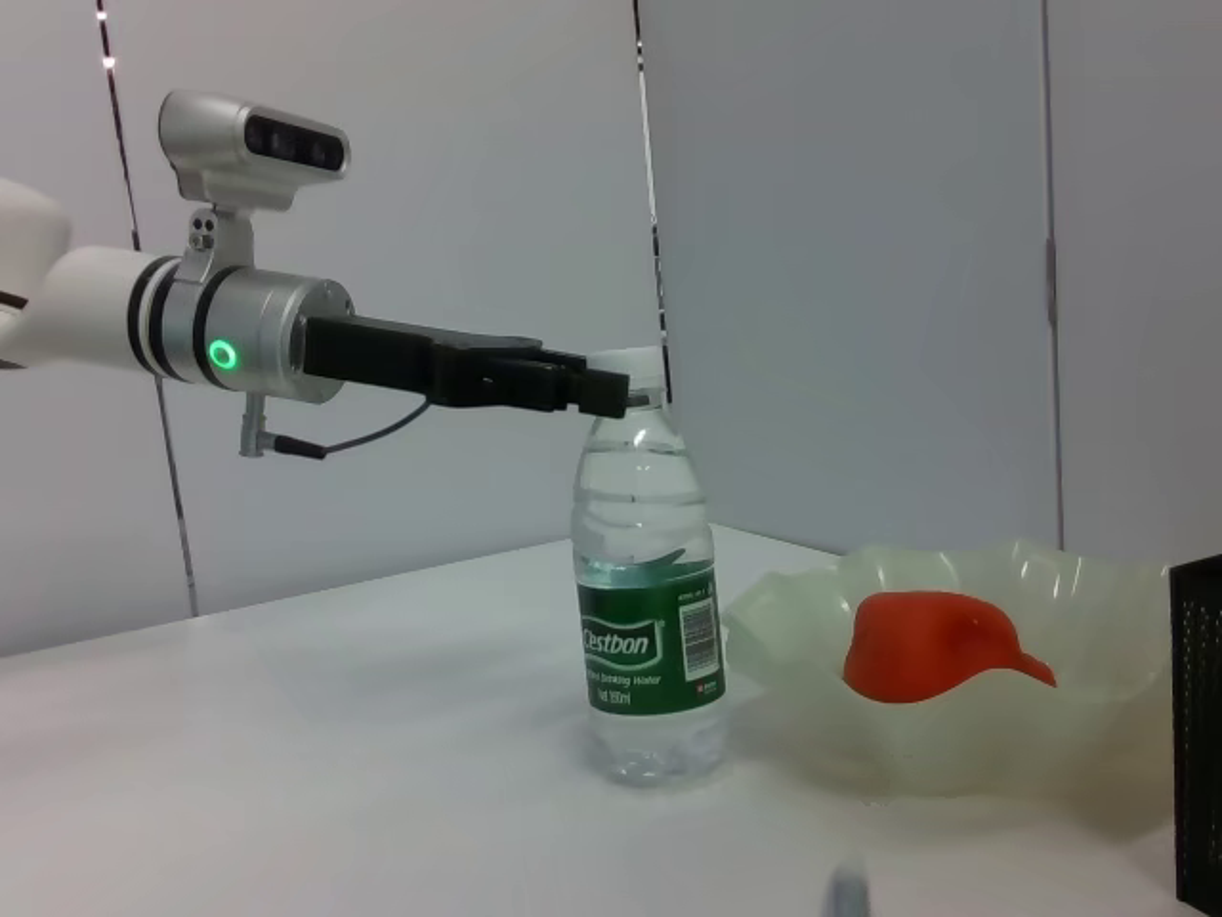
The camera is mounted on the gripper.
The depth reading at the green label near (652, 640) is 48 centimeters.
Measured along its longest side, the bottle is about 18 centimeters.
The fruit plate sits 42 centimeters from the camera.
